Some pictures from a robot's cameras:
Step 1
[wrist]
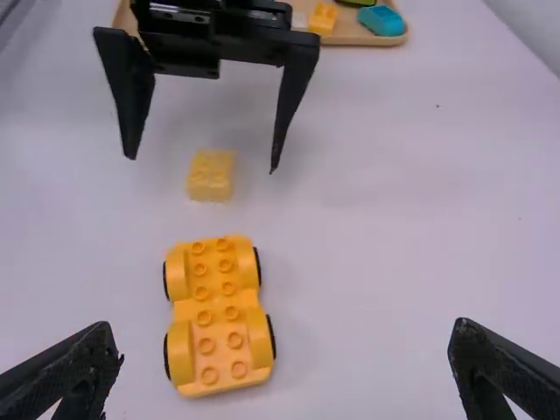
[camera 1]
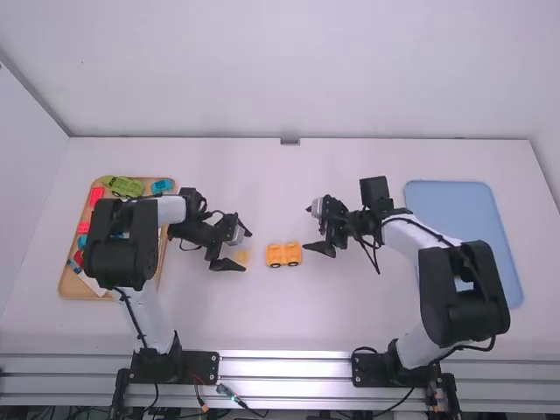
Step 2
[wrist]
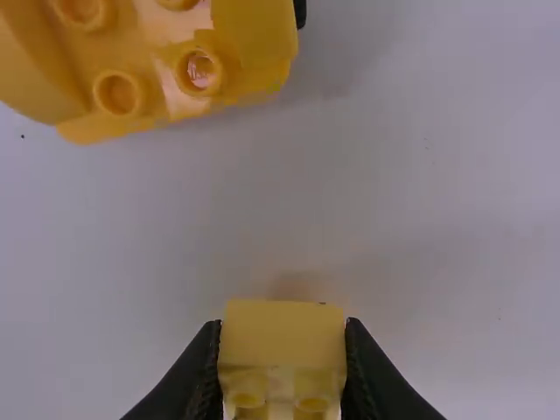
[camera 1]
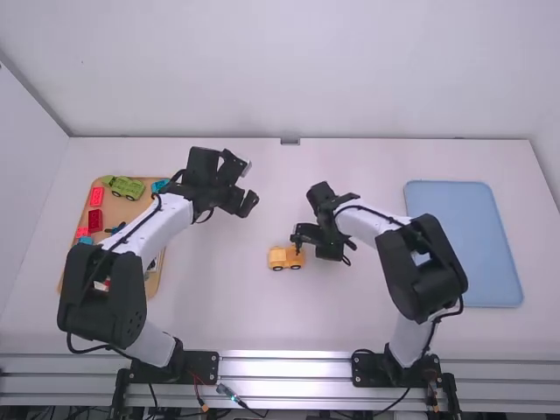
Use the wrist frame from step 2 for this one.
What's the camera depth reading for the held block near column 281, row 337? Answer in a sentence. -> It's 8.1 cm away.
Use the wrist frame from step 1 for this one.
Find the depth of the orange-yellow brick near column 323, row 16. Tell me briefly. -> 43.6 cm.
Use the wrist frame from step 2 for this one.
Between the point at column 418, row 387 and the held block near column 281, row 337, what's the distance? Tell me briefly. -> 8.0 cm
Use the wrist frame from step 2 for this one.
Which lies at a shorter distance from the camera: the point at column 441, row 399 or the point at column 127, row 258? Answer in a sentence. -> That's the point at column 127, row 258.
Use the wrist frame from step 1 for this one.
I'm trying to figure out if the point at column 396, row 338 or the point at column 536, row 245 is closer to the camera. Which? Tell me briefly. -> The point at column 396, row 338.
